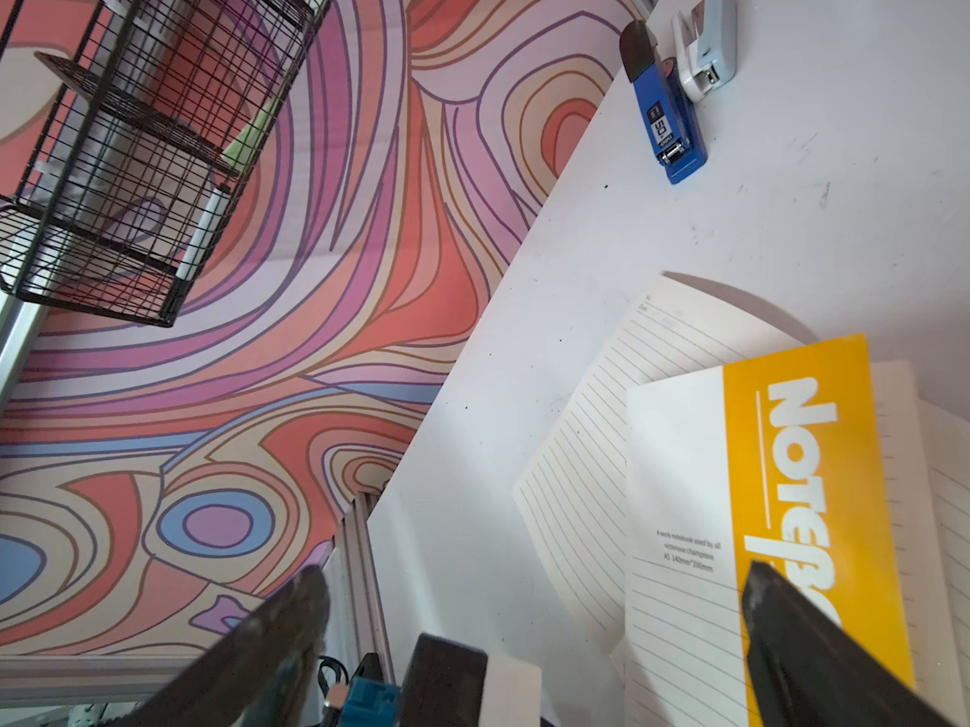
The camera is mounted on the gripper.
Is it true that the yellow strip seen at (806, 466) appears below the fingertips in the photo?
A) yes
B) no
B
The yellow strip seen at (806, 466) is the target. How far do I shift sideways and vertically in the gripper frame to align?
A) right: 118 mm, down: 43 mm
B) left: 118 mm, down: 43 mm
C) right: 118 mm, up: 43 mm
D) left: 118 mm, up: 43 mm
A
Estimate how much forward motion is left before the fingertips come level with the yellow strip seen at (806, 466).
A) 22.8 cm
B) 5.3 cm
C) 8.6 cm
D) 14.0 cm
C
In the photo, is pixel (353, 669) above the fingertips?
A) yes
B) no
B
